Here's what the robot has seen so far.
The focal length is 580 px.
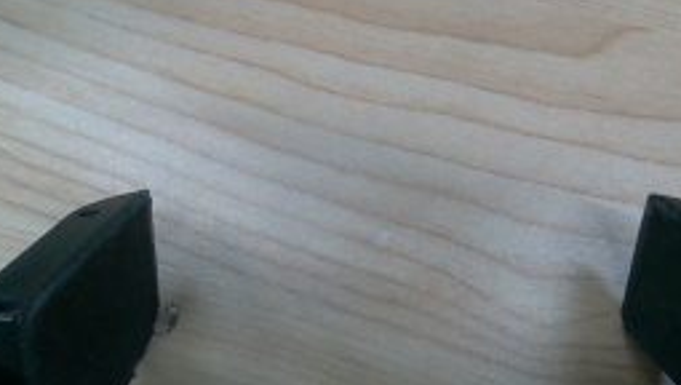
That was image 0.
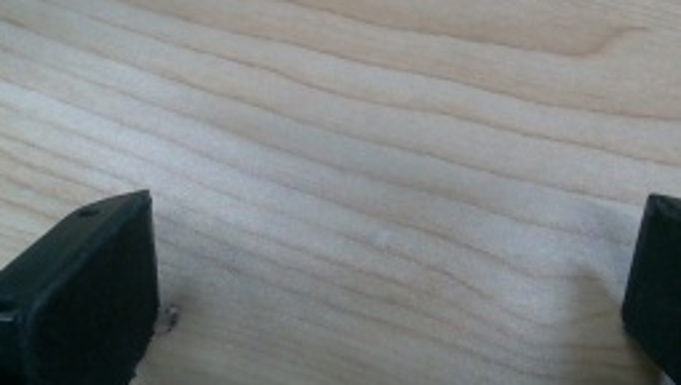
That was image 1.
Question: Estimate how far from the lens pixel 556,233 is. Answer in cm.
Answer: 10.9 centimetres.

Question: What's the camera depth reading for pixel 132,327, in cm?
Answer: 7.9 centimetres.

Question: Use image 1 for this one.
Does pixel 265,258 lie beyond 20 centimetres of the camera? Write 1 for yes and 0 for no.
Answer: 0

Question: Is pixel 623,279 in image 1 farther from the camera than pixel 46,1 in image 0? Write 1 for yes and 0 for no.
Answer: 0

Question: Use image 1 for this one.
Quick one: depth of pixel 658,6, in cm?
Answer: 13.5 centimetres.

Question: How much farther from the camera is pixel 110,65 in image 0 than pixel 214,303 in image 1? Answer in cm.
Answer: 2.5 centimetres.

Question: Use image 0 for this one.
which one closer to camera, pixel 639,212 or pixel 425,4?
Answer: Pixel 639,212.

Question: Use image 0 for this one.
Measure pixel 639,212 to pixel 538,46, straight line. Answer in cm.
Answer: 4.3 centimetres.

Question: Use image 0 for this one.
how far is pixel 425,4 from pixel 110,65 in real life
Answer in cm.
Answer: 7.3 centimetres.

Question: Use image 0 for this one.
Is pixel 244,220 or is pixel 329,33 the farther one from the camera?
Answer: Pixel 329,33.

